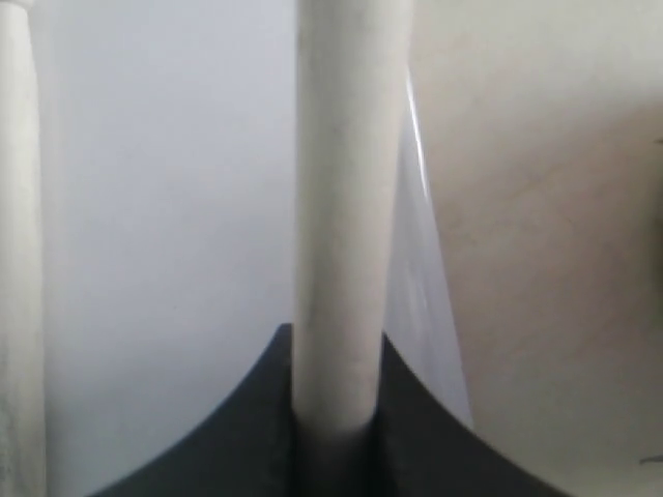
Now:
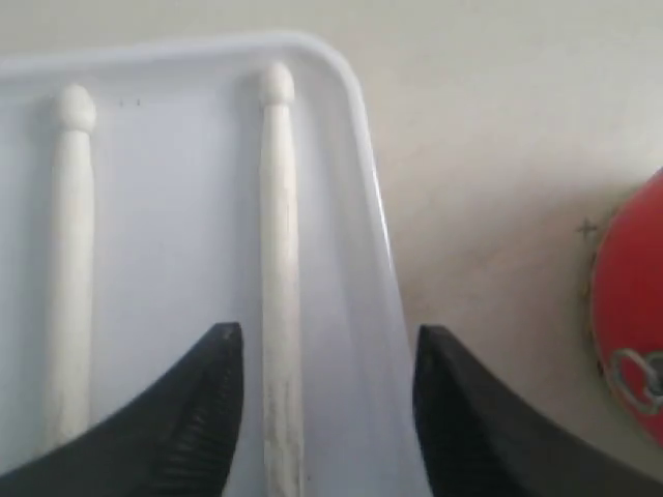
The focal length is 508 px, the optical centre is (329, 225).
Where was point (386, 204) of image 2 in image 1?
[419, 106]
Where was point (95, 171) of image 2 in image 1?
[38, 57]
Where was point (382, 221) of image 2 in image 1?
[414, 127]
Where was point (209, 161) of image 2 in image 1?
[188, 45]
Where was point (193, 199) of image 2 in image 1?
[168, 97]
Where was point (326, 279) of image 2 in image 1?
hidden
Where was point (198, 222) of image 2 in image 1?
[176, 127]
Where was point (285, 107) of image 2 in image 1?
out of view
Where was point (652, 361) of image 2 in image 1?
out of view
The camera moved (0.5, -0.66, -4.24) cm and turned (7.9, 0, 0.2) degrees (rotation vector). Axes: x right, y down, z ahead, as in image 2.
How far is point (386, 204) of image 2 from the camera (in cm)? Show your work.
Same point in image 1: (419, 106)
Lens distortion: small
Without the rotation = (419, 106) rotated by (-7.9, 0, -0.2) degrees = (417, 178)
Parallax in x = 417 - 386 = 31 px
Pixels from centre = 417 - 329 = 88 px
Depth = (focal length * move right - pixels from centre * move ahead) / parallax = (508 * 0.5 - 88 * (-4.24)) / 31 = (254 - (-373.12)) / 31 = 627.12 / 31 = 20.2 cm
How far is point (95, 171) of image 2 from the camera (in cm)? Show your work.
Same point in image 1: (38, 57)
Lens distortion: small
Without the rotation = (38, 57) rotated by (-7.9, 0, -0.2) degrees = (48, 133)
Parallax in x = 48 - 95 = -47 px
Pixels from centre = 48 - 329 = -281 px
Depth = (focal length * move right - pixels from centre * move ahead) / parallax = (508 * 0.5 - (-281) * (-4.24)) / (-47) = (254 - 1191.44) / (-47) = -937.44 / (-47) = 19.9 cm
